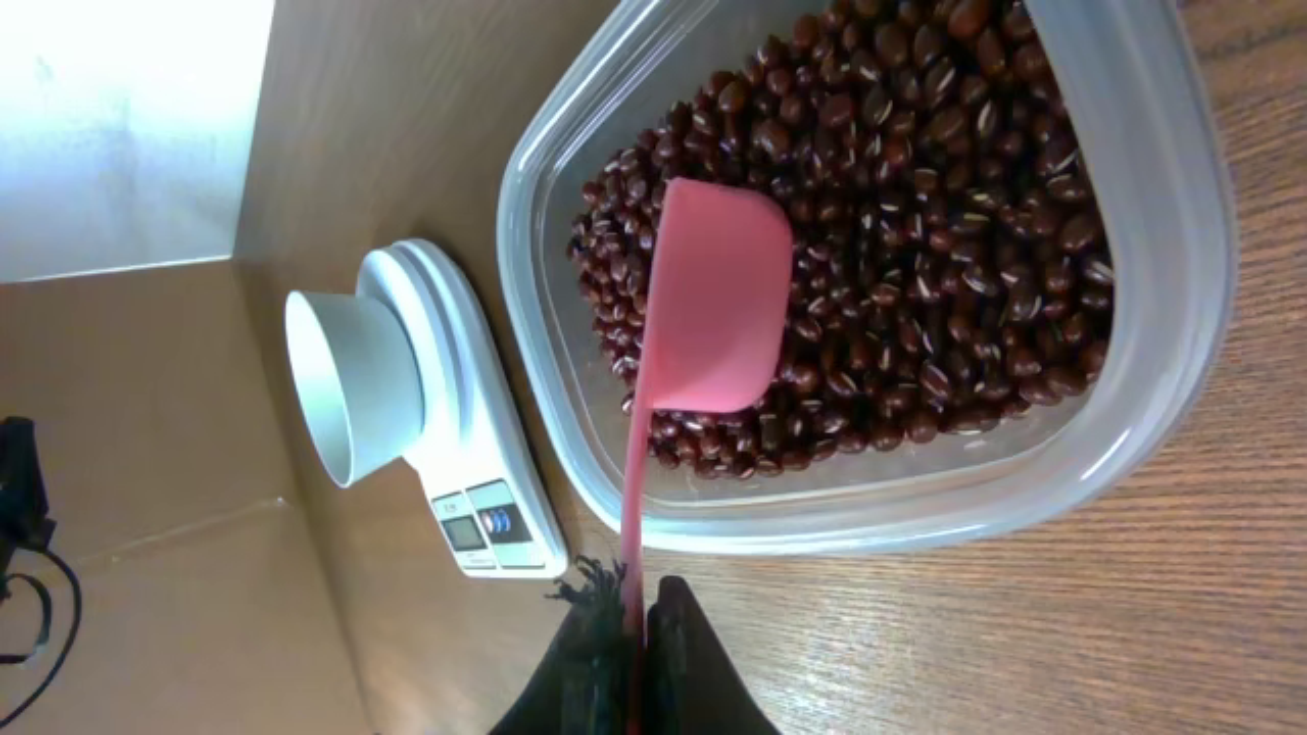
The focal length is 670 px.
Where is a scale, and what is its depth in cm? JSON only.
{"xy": [464, 450], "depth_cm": 39.8}
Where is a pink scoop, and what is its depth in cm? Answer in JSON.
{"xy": [719, 278], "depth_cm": 11.7}
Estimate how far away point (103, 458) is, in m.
0.961
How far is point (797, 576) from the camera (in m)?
0.238
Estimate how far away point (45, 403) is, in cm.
94.2
